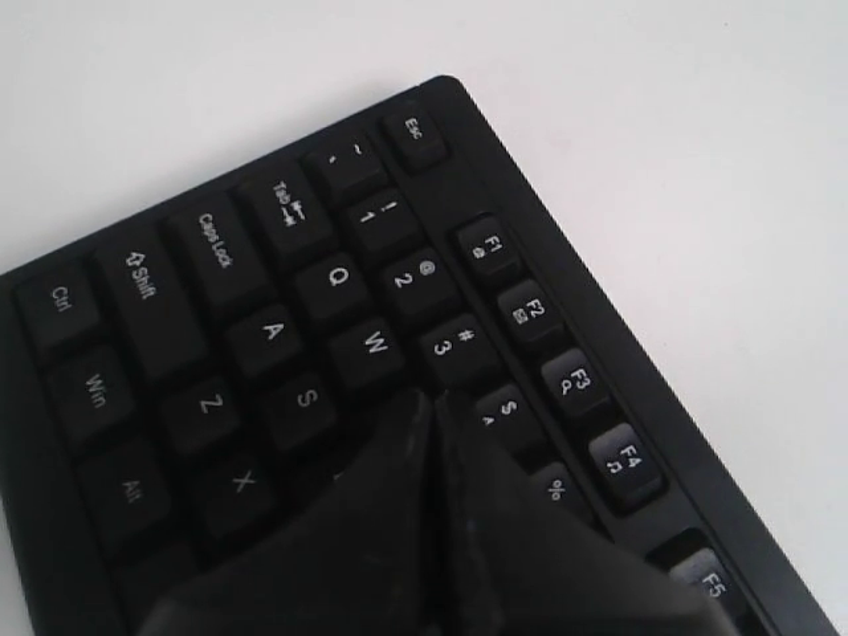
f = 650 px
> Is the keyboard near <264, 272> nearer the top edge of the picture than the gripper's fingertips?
Yes.
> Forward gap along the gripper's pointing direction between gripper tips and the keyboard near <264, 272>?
About 5 cm, forward only.
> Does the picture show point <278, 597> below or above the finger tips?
Point <278, 597> appears below the finger tips in the picture.
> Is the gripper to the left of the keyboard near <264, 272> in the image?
no
